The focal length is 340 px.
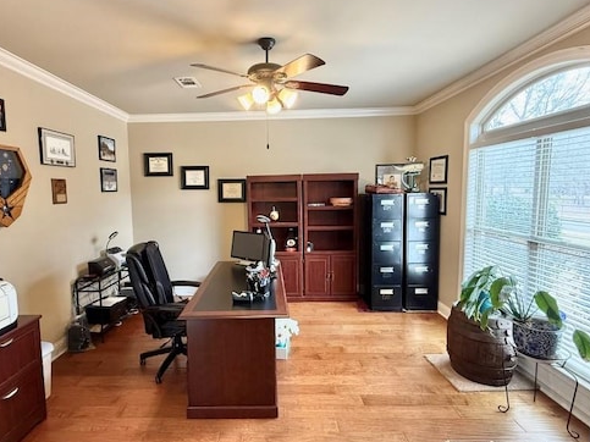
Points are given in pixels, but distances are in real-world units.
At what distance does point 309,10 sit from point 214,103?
2.32m

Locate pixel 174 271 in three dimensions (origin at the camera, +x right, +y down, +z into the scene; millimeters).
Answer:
(-1792, 742, 4824)

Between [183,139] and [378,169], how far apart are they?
2746 mm

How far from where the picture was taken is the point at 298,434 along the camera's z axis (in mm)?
2125

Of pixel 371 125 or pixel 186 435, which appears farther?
pixel 371 125

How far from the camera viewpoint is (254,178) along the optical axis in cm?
448

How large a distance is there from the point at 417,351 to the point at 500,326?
0.84m

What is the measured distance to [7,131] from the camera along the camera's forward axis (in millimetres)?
2445

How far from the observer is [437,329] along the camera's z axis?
381 cm

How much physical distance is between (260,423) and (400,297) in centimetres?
265

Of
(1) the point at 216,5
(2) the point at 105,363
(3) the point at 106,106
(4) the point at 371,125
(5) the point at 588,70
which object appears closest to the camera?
(1) the point at 216,5

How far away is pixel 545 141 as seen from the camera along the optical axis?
2.70 meters

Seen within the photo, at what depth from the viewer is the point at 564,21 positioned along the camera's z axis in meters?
2.32

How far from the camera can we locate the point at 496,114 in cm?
328

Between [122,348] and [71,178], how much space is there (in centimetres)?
177

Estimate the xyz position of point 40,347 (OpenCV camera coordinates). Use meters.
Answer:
(-1.67, 0.83, 2.08)

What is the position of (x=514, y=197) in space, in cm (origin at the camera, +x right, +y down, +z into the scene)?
(185, -21, 305)

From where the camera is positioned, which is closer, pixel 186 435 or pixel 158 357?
pixel 186 435

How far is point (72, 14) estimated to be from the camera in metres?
1.88

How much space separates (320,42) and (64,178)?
268 centimetres

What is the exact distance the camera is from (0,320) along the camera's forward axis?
1.73 metres

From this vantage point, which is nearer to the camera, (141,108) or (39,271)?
(39,271)

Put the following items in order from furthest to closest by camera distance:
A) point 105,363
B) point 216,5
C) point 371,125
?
point 371,125 → point 105,363 → point 216,5
